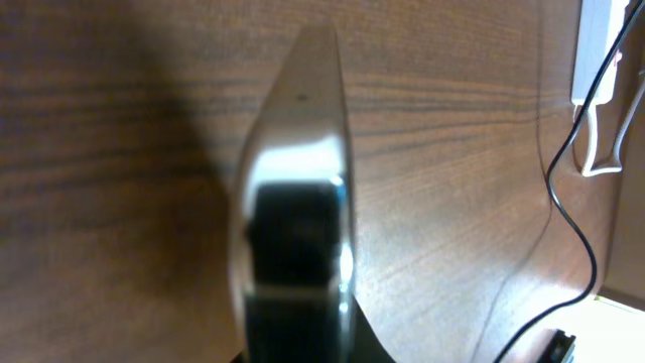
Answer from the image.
1. What's the distance between the point at <509, 224> and the point at <145, 76>? In centimetres, please.
29.2 centimeters.
2. Let me know the depth of the point at <37, 26>. In centimetres, please.
7.8 centimeters.
3. I want to know how far the point at <89, 253> is from the camera. In centimetres, please.
9.0 centimeters.
4. So how far away from us is the point at <157, 77> in this picture? In centimetres, please.
9.5 centimeters.
5. How far is the point at <99, 198> from where the picture was taken? In centimetres, please.
9.0 centimeters.
